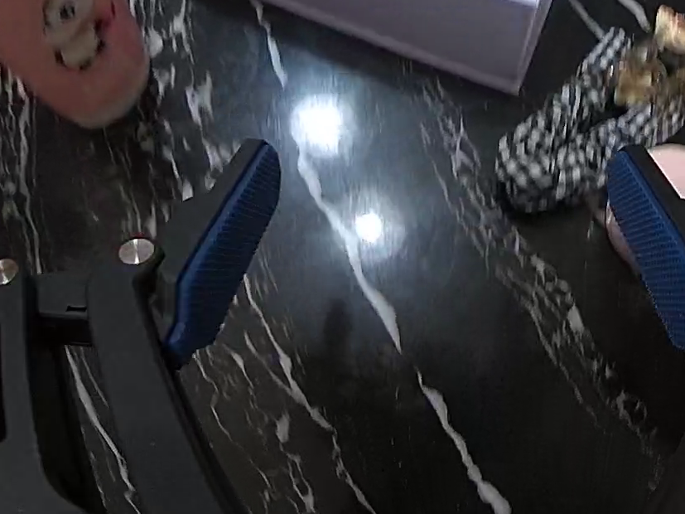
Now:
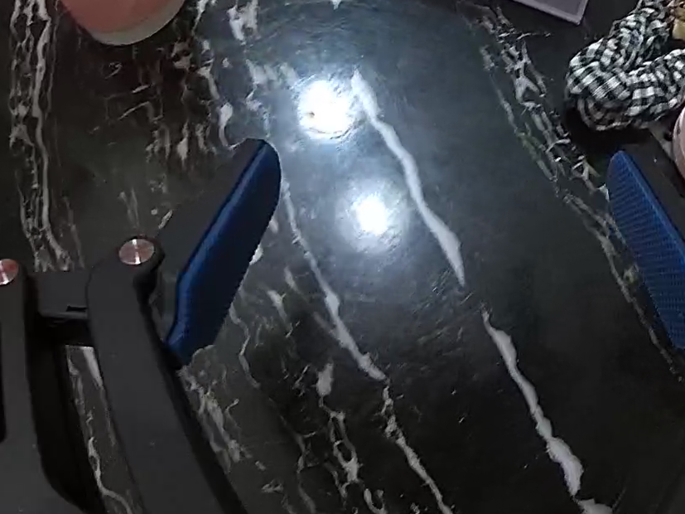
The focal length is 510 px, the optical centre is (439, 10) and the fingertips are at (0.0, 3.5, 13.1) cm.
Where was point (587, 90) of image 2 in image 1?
[511, 177]
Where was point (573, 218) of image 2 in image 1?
[502, 290]
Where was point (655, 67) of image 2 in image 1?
[586, 143]
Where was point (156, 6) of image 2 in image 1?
[118, 93]
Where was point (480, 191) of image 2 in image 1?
[416, 264]
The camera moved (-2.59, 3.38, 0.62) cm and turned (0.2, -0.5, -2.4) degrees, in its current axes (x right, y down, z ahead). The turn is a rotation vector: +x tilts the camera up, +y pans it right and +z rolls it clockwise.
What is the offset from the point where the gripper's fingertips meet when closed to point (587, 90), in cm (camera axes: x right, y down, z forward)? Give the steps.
Same point in image 1: (511, 177)
Lens distortion: small
With the camera's turn undone = (511, 177) rotated by (-0.2, 0.5, 2.4) degrees = (509, 182)
Shift in y = 182 - 90 = 92 px
Pixels from centre = 182 - 10 = 172 px
Depth = (focal length * move down - pixels from centre * move ahead) / shift = (510 * 3.38 - 172 * 0.62) / 92 = (1723.8 - 106.64) / 92 = 1617.16 / 92 = 17.6 cm
Right of the camera: about 5.3 cm
Down from the camera: about 2.8 cm
From the fingertips = (right, down, depth) - fingertips = (5.3, 2.8, 17.6) - (0.0, 3.5, 13.1) = (5.3, -0.7, 4.5) cm
Between the fingers? no
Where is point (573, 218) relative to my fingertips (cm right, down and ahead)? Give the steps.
Same point in image 1: (502, 290)
Lens distortion: too large to triangulate
Depth: about 16.4 cm
Right of the camera: about 4.7 cm
Down from the camera: about 7.3 cm
From the fingertips = (right, down, depth) - fingertips = (4.7, 7.3, 16.4) - (0.0, 3.5, 13.1) = (4.7, 3.8, 3.3) cm
Between the fingers? no
